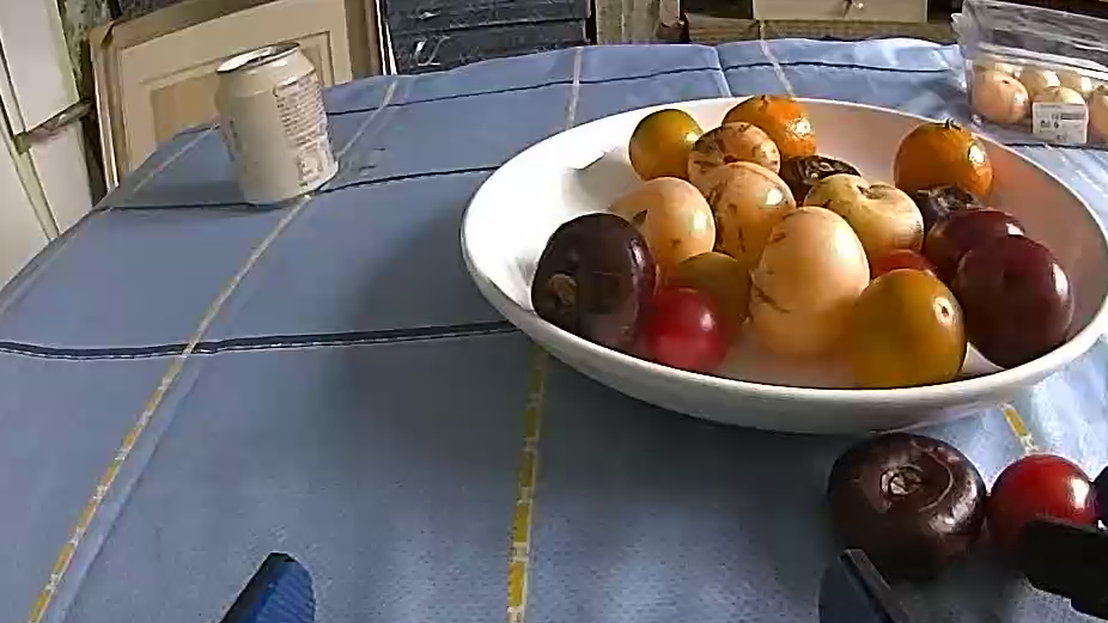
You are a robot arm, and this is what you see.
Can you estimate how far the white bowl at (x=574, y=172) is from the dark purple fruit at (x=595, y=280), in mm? 153 millimetres
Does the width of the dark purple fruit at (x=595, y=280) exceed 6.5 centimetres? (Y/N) N
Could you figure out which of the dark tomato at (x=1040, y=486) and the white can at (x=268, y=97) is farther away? the white can
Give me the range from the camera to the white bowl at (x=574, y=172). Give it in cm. 34.3 centimetres
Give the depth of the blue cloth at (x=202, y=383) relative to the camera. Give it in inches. 10.7 inches
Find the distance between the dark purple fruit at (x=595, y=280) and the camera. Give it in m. 0.206 metres
